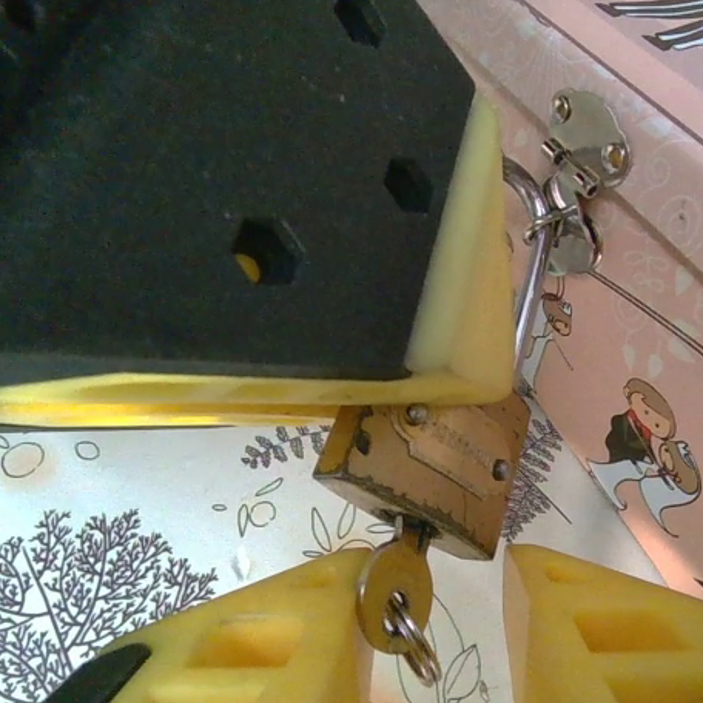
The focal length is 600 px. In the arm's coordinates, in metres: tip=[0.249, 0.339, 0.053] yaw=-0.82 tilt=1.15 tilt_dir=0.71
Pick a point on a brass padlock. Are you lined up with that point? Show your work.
Brass padlock: pixel (433, 464)
Spot straight below the gripper: (440, 577)
Error right in the picture ≈ -0.003 m
Error up in the picture ≈ 0.007 m
Picture right, in the arm's axes = (cos(yaw), sin(yaw)) = (cos(-0.82), sin(-0.82)) = (0.682, -0.731)
Picture up, in the arm's axes = (-sin(yaw), cos(yaw)) = (0.731, 0.682)
Move = error right · picture right + error up · picture up = -0.003 · (0.682, -0.731) + 0.007 · (0.731, 0.682) = (0.003, 0.007) m
Goal = tip + move = (0.249, 0.339) + (0.003, 0.007) = (0.252, 0.346) m
Distance to move = √(0.003² + 0.007²) = 0.008 m
Lined up (within 0.02 m)? 0.008 < 0.02, so yes
